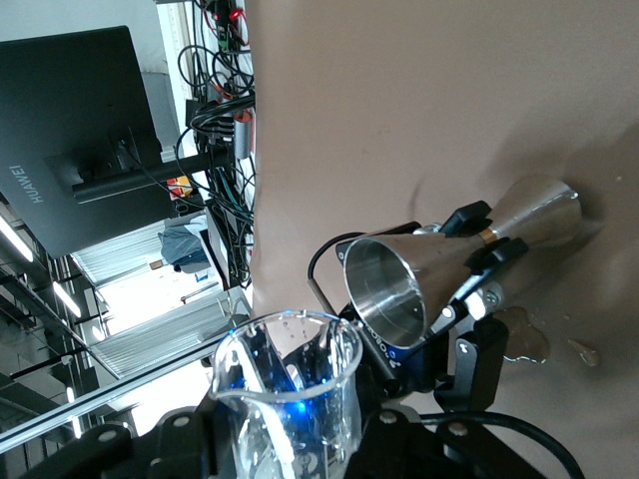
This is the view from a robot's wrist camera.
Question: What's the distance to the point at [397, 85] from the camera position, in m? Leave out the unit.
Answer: 0.316

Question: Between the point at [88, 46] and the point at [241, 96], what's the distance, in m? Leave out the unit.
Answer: 0.278

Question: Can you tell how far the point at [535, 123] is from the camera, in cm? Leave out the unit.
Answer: 22.5

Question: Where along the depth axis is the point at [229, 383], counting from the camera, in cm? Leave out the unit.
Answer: 14.2

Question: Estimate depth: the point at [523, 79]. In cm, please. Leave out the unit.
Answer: 22.2

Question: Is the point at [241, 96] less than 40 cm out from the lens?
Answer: No

